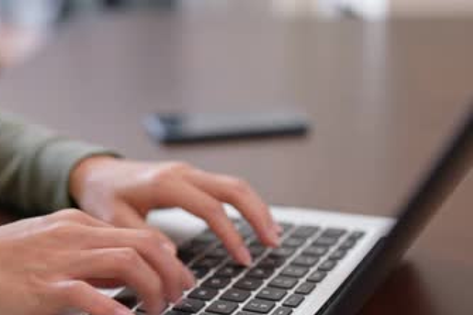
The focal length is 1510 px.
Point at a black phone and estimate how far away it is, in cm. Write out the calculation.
Location: (223, 126)
Opposite edges: (146, 129), (308, 123)
Size in the image = sqrt((308 - 146)**2 + (129 - 123)**2) = 162 px
Physical size ~ 15.0 cm
Distance = focal length * physical size / size in the image = 1510 * 15.0 / 162 = 139.8 cm
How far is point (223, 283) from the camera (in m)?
1.016
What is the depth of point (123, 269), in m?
0.954
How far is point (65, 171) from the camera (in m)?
1.191
